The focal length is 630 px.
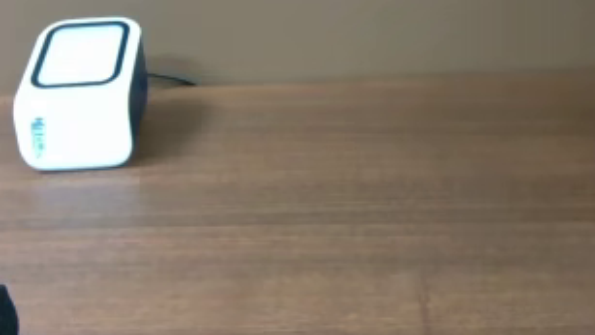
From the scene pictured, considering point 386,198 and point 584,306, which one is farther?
point 386,198

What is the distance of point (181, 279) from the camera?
39.0cm

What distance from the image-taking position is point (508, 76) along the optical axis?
23.96 inches

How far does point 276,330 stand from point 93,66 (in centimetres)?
27.5

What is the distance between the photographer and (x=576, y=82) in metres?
0.59

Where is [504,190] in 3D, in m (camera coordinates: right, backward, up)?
(0.148, -0.448, -0.016)

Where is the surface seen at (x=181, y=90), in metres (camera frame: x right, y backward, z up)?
(-0.115, -0.624, 0.078)

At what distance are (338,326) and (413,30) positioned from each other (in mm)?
347

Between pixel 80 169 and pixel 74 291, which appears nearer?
pixel 74 291

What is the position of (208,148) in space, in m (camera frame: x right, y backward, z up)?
(-0.073, -0.526, 0.017)

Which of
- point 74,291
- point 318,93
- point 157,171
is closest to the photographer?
point 74,291

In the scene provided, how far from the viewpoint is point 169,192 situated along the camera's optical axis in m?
0.47

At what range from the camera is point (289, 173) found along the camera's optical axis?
48.3cm

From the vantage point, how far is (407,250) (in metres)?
0.40

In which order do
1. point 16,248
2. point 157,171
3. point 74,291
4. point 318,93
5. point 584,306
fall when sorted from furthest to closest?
1. point 318,93
2. point 157,171
3. point 16,248
4. point 74,291
5. point 584,306

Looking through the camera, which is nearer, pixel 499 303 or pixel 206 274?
pixel 499 303

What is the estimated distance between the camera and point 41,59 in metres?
0.51

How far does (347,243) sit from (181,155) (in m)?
0.17

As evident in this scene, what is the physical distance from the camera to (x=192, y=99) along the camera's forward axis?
605 mm

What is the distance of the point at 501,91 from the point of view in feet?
1.92

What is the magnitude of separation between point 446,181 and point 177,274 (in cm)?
20.2

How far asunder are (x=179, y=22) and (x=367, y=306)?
1.180ft

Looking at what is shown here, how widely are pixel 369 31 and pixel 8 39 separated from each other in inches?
13.94
